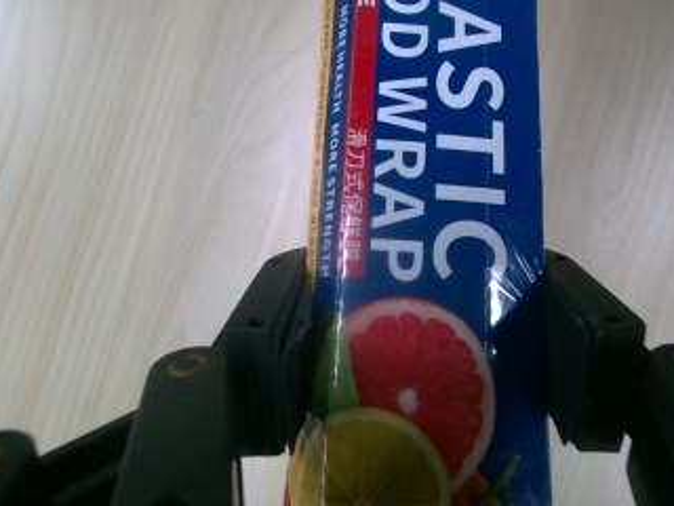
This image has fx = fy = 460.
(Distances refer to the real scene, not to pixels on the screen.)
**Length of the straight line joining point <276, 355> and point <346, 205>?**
0.029 metres.

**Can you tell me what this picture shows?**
A black gripper has its jaws on either side of a mostly blue box of plastic food wrap with citrus fruit pictured on it, above a pale wood-grain surface.

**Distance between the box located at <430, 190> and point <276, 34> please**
0.181 metres.

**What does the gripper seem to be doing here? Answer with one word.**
Grasping

